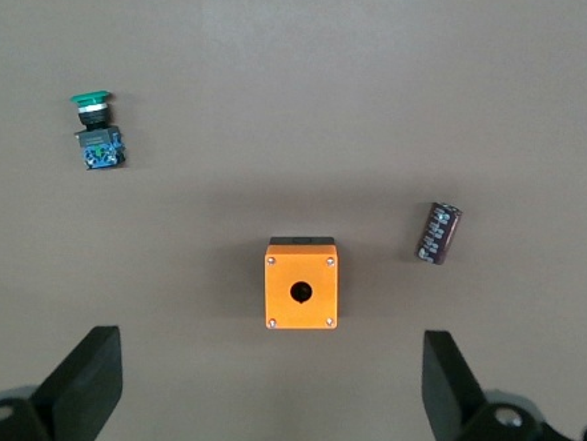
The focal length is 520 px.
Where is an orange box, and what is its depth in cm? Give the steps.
Pixel: (300, 263)
Opposite edges: (301, 237), (301, 328)
Size in the image = 328 − 237 = 91 px
True size ≈ 9.2 cm
Depth = focal length × true size / size in the image = 520 × 9.2 / 91 = 52.6 cm
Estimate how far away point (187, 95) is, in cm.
54.9
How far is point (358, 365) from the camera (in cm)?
59.3
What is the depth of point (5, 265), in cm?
57.5
